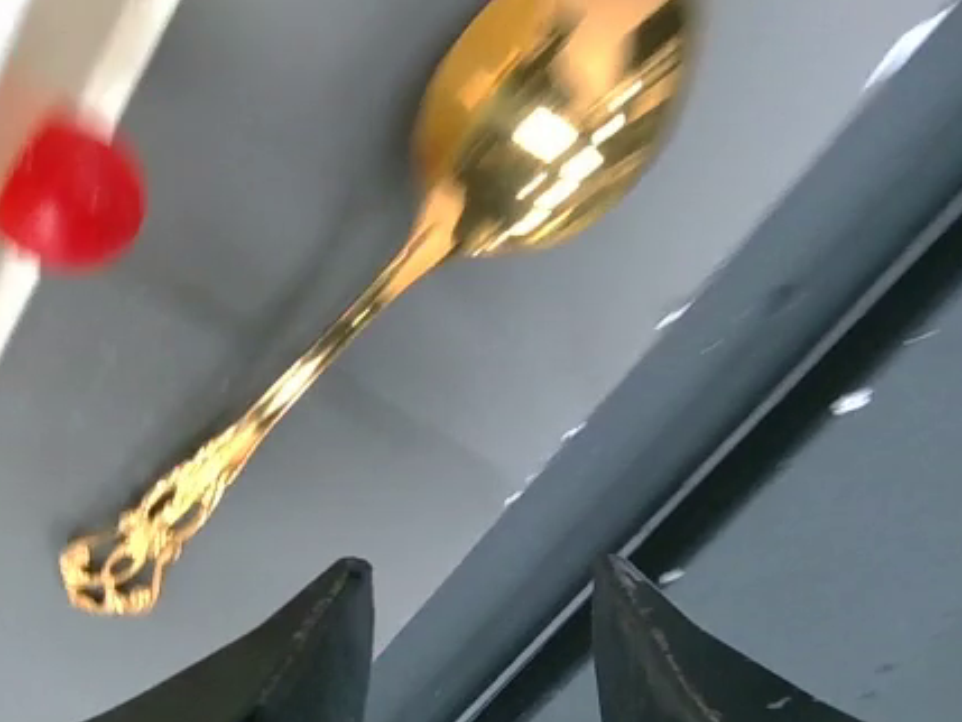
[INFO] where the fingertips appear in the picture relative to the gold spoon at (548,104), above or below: below
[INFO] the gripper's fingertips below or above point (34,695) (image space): above
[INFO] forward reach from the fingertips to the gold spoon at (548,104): 4.4 centimeters
